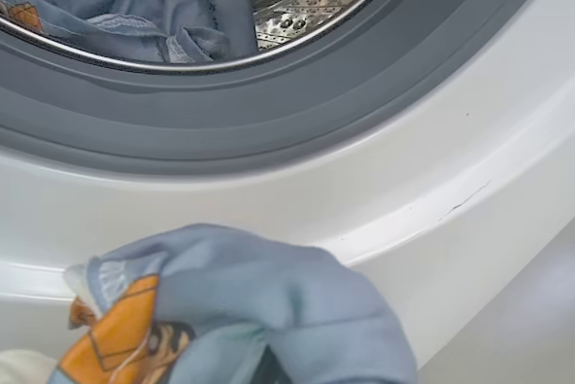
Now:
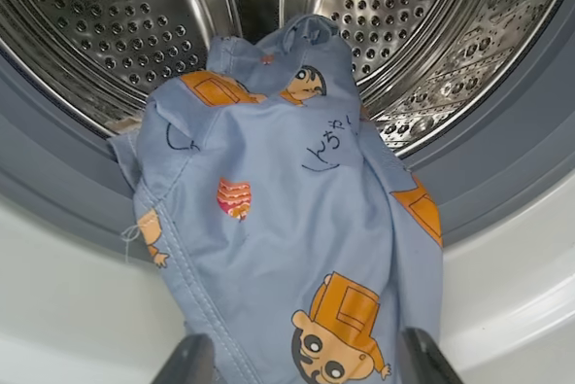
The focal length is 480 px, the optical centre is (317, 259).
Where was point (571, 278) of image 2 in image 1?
[423, 198]
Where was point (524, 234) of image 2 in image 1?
[381, 151]
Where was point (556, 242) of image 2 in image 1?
[411, 162]
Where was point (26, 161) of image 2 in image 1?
out of view
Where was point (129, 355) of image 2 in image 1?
out of view
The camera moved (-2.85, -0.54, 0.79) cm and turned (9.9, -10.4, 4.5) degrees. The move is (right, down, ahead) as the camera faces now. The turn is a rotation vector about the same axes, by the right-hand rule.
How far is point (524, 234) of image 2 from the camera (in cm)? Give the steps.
In image 1: (381, 151)
Lens distortion: small
Without the rotation = (381, 151) rotated by (-9.9, 10.4, -4.5) degrees = (465, 225)
Shift in x = 465 - 524 = -59 px
Pixels from centre = 465 - 317 = 148 px
Depth = (focal length × move right - pixels from centre × move ahead) / shift = (480 × (-2.85) - 148 × 0.79) / (-59) = (-1368 - 116.92) / (-59) = -1484.92 / (-59) = 25.2 cm
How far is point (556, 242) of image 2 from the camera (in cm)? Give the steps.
In image 1: (411, 162)
Lens distortion: small
Without the rotation = (411, 162) rotated by (-9.9, 10.4, -4.5) degrees = (498, 233)
Shift in x = 498 - 556 = -58 px
Pixels from centre = 498 - 317 = 181 px
Depth = (focal length × move right - pixels from centre × move ahead) / shift = (480 × (-2.85) - 181 × 0.79) / (-58) = (-1368 - 142.99) / (-58) = -1510.99 / (-58) = 26.1 cm
